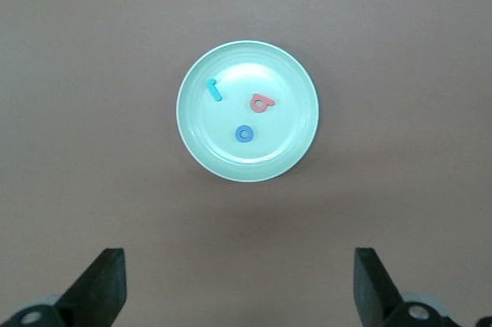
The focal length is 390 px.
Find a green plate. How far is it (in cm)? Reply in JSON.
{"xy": [285, 149], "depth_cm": 55.2}
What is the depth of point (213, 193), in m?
0.574
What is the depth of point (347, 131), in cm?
56.1
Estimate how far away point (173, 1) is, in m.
0.552
